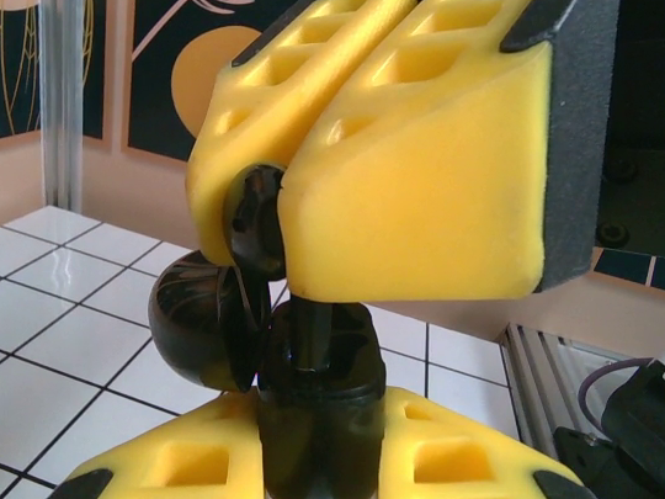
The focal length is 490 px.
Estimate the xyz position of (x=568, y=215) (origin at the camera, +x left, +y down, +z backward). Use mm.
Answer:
(-34, -5, -72)

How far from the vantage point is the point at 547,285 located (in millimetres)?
71

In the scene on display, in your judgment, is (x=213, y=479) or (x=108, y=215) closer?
(x=213, y=479)

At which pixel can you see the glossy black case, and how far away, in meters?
(322, 410), 0.067 meters

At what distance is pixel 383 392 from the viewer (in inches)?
2.85

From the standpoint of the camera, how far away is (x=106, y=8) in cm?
65.4

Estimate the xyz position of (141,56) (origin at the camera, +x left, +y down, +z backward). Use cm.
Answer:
(27.4, -27.7, -67.5)

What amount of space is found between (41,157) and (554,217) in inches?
32.14

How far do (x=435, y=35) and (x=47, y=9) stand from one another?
2.501 ft

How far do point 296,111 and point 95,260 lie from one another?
631 millimetres

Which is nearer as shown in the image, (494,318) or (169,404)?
(169,404)

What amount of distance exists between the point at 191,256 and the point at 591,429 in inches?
23.74

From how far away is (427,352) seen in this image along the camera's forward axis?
2.020 feet

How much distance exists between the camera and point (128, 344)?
499 mm

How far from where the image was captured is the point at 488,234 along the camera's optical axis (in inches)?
2.50

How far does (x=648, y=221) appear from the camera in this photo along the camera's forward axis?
108mm

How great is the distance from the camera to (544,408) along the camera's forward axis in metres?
0.570

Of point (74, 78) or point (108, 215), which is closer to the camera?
point (74, 78)
